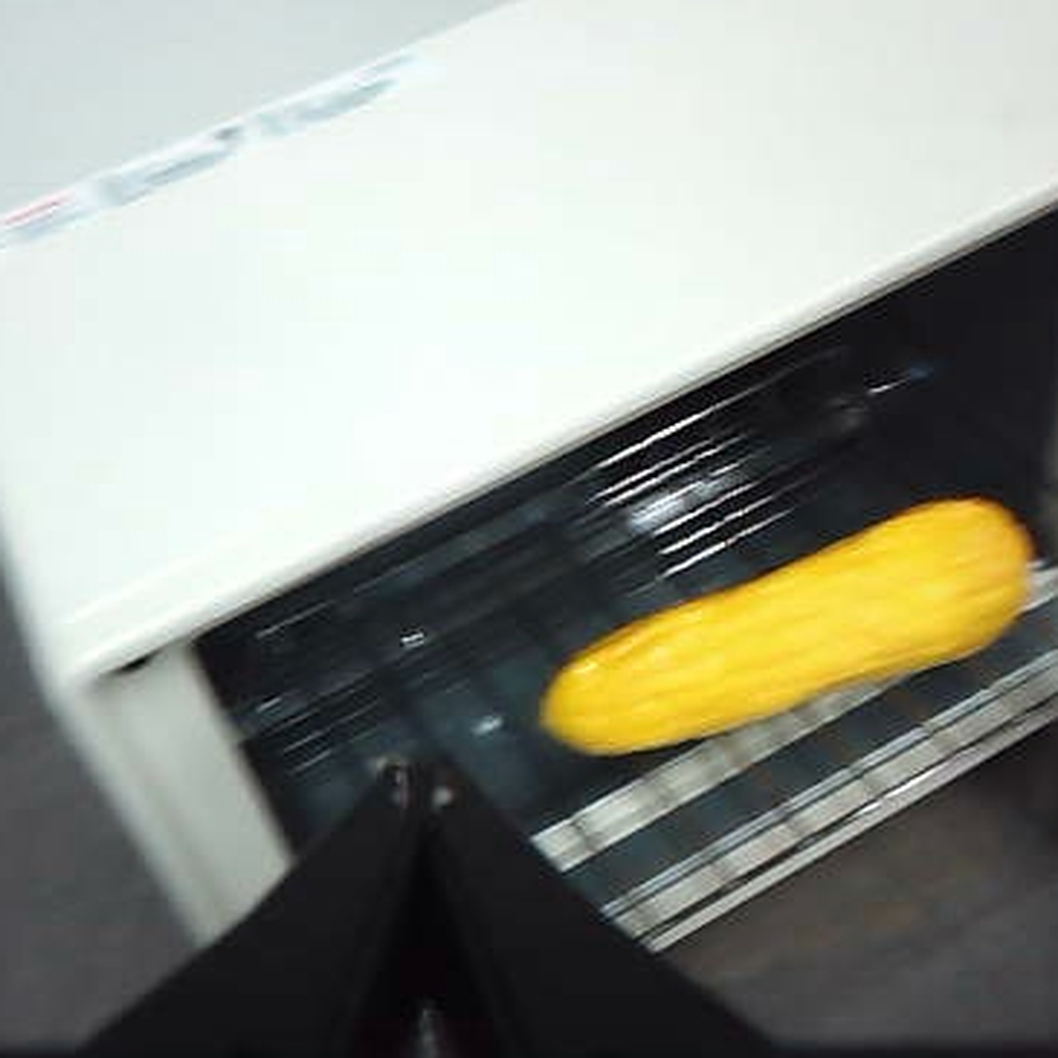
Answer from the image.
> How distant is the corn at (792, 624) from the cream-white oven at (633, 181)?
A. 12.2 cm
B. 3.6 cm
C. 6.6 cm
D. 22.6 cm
A. 12.2 cm
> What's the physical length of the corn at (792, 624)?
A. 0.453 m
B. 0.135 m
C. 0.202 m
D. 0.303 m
B. 0.135 m
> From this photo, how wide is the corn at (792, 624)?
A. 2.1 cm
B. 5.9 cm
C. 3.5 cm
C. 3.5 cm
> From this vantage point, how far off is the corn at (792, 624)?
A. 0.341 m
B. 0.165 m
A. 0.341 m
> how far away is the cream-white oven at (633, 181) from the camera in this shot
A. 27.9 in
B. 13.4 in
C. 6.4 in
B. 13.4 in
